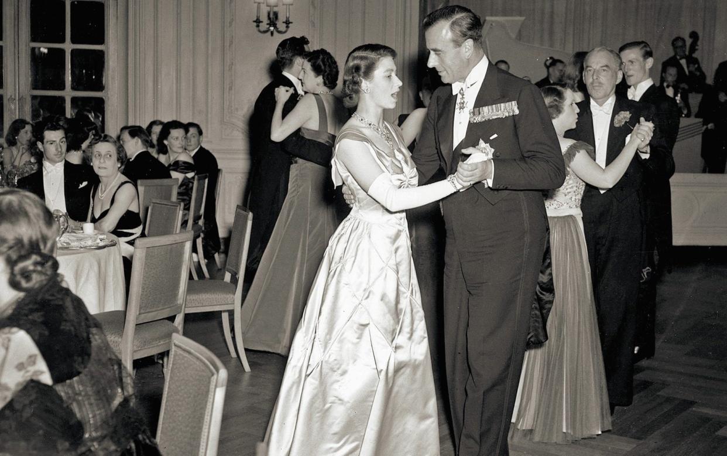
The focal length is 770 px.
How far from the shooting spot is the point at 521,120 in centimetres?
245

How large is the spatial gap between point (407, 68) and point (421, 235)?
502 cm

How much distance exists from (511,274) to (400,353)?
1.56 ft

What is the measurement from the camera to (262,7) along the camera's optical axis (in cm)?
830

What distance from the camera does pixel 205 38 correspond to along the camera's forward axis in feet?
27.2

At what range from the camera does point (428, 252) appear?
4145 mm

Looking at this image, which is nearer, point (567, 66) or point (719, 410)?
point (719, 410)

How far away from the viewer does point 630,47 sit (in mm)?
4453

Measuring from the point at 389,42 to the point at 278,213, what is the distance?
429 centimetres

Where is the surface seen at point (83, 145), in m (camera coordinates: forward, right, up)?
(5.72, -2.09, 0.61)

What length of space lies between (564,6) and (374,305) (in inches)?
356

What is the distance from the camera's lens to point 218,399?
1512mm

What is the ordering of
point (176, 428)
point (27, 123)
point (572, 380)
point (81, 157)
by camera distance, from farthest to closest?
point (27, 123), point (81, 157), point (572, 380), point (176, 428)

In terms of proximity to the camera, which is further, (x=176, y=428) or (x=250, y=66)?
(x=250, y=66)

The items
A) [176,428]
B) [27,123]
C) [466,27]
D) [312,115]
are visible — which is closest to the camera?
[176,428]

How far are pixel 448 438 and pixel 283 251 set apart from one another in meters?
1.55

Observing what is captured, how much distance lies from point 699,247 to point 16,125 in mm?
7375

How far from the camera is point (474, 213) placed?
8.34ft

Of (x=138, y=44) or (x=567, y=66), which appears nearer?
(x=567, y=66)

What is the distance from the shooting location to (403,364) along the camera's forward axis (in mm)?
2660

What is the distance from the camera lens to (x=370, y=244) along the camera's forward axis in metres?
2.69

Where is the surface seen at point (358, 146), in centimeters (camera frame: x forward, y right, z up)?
(265, -2, 28)

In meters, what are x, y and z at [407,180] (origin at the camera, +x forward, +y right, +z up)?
(2.76, 0.16, 0.17)
